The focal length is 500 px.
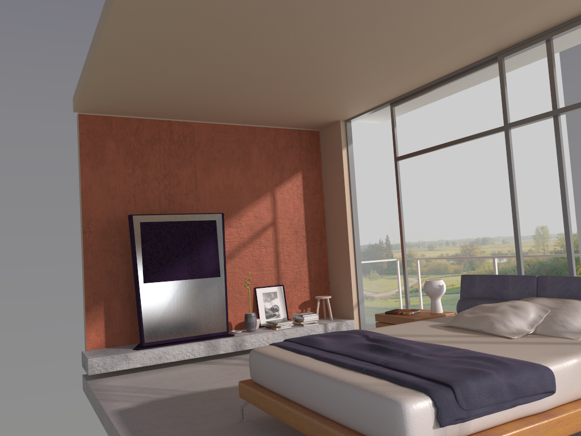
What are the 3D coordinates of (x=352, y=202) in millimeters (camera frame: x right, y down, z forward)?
(893, -218, 7297)

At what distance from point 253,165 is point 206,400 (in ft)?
11.9

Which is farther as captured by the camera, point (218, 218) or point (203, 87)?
point (218, 218)

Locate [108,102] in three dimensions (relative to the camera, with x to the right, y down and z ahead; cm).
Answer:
(-212, -135, 587)

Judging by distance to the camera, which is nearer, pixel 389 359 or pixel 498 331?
pixel 389 359

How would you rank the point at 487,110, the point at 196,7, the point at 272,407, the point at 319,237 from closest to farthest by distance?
1. the point at 272,407
2. the point at 196,7
3. the point at 319,237
4. the point at 487,110

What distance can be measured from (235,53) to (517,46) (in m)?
2.72

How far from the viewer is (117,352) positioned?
5760mm

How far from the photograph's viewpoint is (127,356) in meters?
5.66

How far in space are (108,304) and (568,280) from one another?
4965mm

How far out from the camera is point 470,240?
2305 cm

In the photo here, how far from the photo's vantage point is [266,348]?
387 centimetres

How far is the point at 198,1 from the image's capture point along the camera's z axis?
3.68 metres

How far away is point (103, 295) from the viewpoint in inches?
242

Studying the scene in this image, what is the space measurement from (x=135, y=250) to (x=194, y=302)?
0.96 metres

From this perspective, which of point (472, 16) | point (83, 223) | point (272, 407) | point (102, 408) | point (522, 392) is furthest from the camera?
point (83, 223)

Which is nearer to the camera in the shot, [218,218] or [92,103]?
[92,103]

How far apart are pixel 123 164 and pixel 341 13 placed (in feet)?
11.8

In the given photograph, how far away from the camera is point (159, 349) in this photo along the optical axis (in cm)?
584

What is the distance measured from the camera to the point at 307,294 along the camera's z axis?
24.6 feet

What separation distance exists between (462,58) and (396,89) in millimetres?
1025

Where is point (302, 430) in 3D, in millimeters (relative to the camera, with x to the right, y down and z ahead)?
(74, 1293, 3070)

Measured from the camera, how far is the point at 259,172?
7.30 metres
